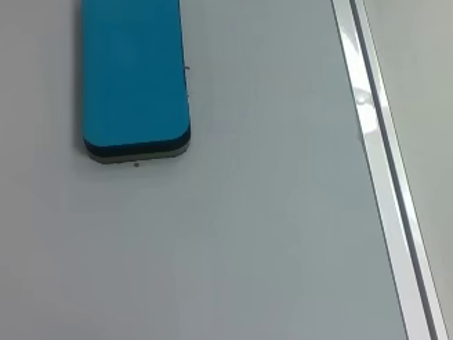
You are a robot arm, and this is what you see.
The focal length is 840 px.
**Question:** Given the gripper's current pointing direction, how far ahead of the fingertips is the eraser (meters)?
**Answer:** The approach depth from the fingertips to the eraser is about 0.306 m.

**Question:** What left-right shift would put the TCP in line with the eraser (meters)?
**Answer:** Relative to the jaws, the side-to-side position of the eraser is 0.078 m left.

